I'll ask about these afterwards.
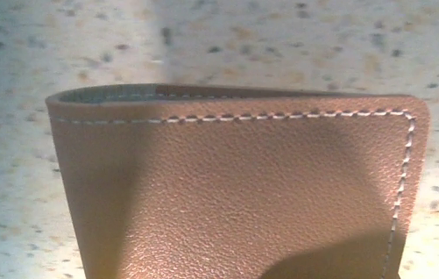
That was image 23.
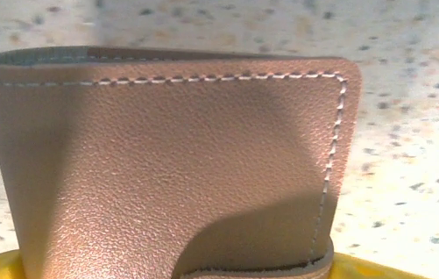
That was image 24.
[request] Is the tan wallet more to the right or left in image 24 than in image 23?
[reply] Left
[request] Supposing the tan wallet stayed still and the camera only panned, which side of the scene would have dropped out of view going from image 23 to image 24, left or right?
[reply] Left
